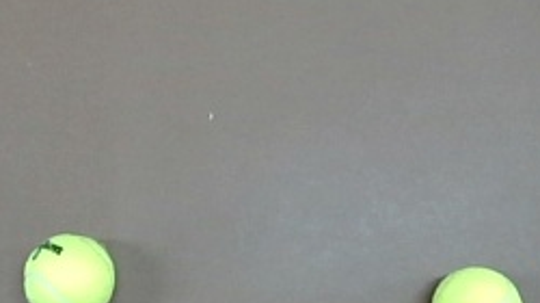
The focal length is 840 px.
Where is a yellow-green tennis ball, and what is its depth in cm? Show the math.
Pixel: (70, 273)
Endpoints: (24, 279), (113, 279)
Size in pixels = 113 - 24 = 89 px
Actual size: about 6.5 cm
Depth = focal length * actual size / size in pixels = 840 * 6.5 / 89 = 61.3 cm
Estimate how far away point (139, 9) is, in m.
0.683
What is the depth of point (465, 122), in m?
0.678
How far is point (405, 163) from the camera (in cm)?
67.6
